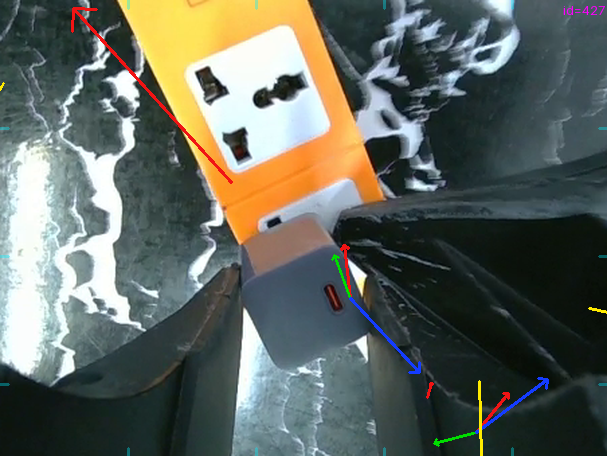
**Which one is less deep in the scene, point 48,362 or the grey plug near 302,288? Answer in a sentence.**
Comparing point 48,362 and the grey plug near 302,288, the smaller distance from the camera belongs to the grey plug near 302,288.

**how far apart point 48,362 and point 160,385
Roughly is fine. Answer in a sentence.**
The direct distance between point 48,362 and point 160,385 works out to 6 inches.

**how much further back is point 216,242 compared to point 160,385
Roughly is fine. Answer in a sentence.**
How much farther point 216,242 is than point 160,385 from the camera: 5 inches.

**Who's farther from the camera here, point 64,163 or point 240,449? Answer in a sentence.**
Comparing point 64,163 with point 240,449, the object at greater depth is point 240,449.

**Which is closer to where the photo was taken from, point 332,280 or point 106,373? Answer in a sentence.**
Between point 106,373 and point 332,280, the nearer to the camera turns out to be point 106,373.

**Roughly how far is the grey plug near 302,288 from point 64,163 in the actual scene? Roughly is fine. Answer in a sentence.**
The segment joining the grey plug near 302,288 and point 64,163 has a length of 4 inches.

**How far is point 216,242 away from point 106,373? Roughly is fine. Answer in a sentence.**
Measured point to point, point 216,242 and point 106,373 are 5 inches apart.

